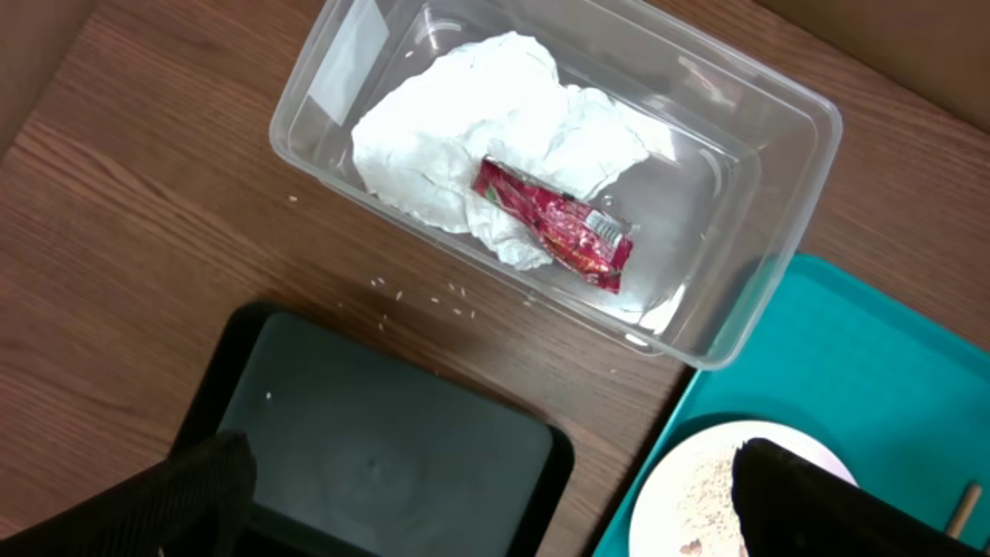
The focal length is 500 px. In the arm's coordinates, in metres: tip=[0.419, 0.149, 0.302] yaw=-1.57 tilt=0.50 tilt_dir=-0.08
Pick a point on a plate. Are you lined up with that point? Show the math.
Plate: pixel (730, 433)
Going straight down, the gripper lands at: (479, 339)
Offset right in the image: about 0.199 m
Offset up in the image: about -0.072 m
Image right, in the arm's axes = (cos(yaw), sin(yaw)) = (cos(-1.57), sin(-1.57)) = (0.001, -1.000)
Image up, in the arm's axes = (-sin(yaw), cos(yaw)) = (1.000, 0.001)
Move = offset right * image right + offset up * image up = 0.199 * (0.001, -1.000) + (-0.072) * (1.000, 0.001) = (-0.072, -0.199) m
Goal = tip + move = (0.419, 0.149) + (-0.072, -0.199) = (0.347, -0.050) m
Distance to move = sqrt((-0.072)^2 + (-0.199)^2) = 0.212 m
Lined up (within 0.02 m)? 0.212 >= 0.02, so no
